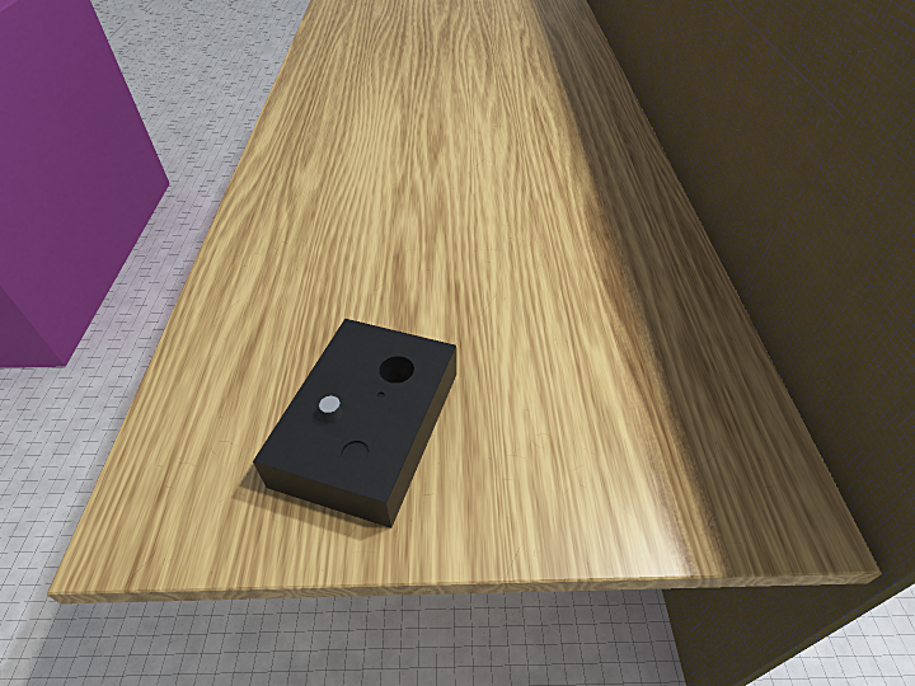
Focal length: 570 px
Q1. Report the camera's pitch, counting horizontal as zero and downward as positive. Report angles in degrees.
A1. 48°

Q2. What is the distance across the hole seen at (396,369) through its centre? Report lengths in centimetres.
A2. 4 cm

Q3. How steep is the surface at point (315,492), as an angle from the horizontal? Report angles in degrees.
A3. 90°

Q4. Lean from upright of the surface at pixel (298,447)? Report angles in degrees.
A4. 90°

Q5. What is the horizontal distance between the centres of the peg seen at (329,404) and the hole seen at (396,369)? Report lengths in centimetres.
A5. 9 cm

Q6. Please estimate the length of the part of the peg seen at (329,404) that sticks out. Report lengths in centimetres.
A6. 2 cm

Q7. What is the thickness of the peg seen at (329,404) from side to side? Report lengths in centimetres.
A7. 2 cm

